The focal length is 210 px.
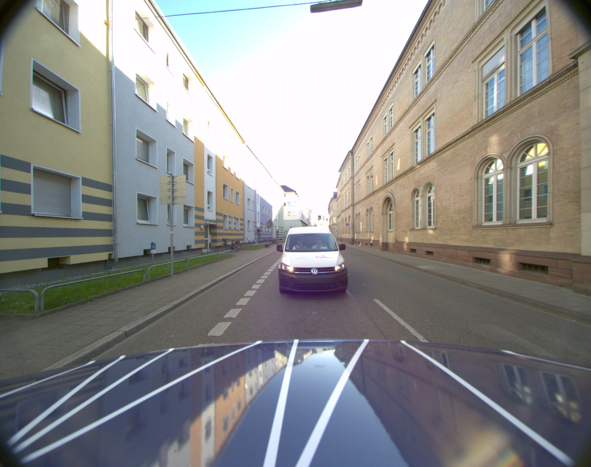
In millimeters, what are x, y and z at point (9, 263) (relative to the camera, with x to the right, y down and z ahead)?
(-6937, 677, 5013)

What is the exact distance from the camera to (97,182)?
730cm

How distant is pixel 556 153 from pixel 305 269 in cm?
783

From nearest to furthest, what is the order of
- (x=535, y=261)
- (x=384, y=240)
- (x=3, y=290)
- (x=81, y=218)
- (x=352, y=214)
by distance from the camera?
(x=3, y=290) → (x=535, y=261) → (x=81, y=218) → (x=384, y=240) → (x=352, y=214)

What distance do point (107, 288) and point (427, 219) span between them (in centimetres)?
1766

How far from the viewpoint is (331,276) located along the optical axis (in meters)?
4.85

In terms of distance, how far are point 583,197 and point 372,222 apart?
1831cm

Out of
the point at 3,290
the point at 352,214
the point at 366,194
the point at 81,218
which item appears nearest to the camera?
the point at 3,290

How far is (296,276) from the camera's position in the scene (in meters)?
4.83

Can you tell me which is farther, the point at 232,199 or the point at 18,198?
the point at 232,199

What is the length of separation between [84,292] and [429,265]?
1319 centimetres

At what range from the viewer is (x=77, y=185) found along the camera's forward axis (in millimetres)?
6614

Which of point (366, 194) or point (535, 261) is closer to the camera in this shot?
point (535, 261)

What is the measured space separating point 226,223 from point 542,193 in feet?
63.2

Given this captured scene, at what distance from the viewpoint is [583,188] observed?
499cm

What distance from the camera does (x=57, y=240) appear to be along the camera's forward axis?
602 centimetres

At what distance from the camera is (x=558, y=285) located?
5.70m

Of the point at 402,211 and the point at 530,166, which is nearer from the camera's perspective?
the point at 530,166

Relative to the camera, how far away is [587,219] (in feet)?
16.1

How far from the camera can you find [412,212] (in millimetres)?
13957

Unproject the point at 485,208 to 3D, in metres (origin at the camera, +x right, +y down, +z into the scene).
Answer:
(7.71, -1.09, 8.46)

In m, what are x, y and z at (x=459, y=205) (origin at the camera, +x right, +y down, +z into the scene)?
(7.52, -1.39, 9.59)

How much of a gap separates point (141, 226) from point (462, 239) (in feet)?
47.3
